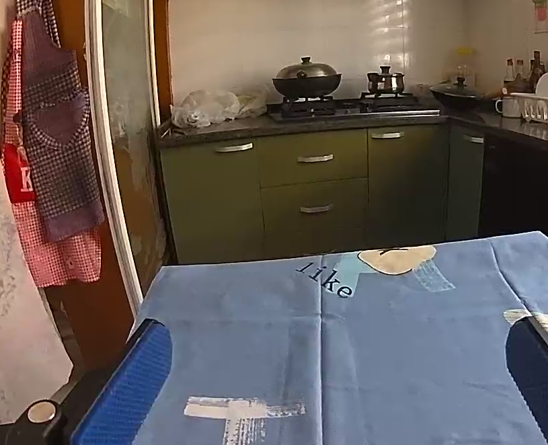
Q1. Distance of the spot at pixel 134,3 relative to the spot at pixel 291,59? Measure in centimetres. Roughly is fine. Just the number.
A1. 94

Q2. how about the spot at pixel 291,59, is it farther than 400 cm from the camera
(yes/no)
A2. no

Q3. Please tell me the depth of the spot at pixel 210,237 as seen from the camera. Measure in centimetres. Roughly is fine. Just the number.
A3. 178

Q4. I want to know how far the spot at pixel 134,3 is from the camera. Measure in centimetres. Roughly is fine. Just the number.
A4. 136

